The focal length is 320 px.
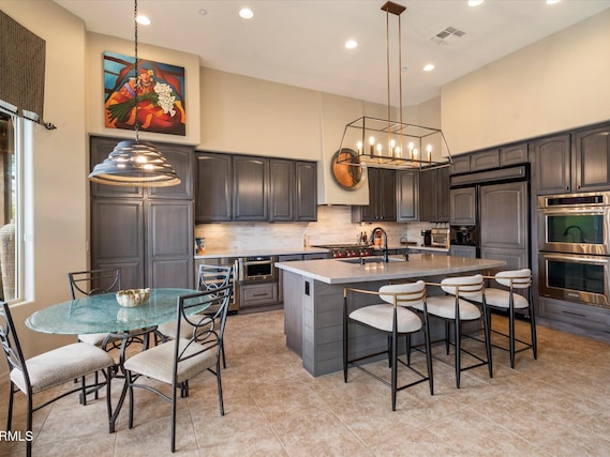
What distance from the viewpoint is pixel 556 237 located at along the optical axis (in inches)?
156

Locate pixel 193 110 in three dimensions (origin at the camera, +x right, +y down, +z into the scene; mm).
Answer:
(-1494, -1578, 4261)

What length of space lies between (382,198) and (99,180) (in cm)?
482

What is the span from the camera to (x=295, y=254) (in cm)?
496

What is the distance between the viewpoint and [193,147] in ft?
14.4

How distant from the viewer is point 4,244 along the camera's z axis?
2.97 m

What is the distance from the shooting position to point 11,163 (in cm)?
304

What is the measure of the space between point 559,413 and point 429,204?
4044mm

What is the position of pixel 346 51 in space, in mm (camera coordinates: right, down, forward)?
(552, -2349, 4269)

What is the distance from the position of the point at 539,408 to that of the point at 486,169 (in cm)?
336

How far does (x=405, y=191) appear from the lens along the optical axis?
622cm

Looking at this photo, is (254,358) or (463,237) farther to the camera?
(463,237)

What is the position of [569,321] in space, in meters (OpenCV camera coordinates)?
(3.11, 1.10, 3.83)

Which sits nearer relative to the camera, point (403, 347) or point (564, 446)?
point (564, 446)

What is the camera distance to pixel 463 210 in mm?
5036

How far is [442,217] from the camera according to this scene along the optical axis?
5.62 meters

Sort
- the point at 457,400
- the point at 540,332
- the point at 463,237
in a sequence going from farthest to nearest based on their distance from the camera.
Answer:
the point at 463,237, the point at 540,332, the point at 457,400

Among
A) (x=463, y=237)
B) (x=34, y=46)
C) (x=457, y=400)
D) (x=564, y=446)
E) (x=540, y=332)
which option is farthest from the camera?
(x=463, y=237)

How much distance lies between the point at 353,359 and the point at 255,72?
419 cm

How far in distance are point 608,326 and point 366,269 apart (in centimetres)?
283

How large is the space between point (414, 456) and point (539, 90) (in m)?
4.40

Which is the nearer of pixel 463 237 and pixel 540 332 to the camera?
pixel 540 332

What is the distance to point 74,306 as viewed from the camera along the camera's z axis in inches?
90.9
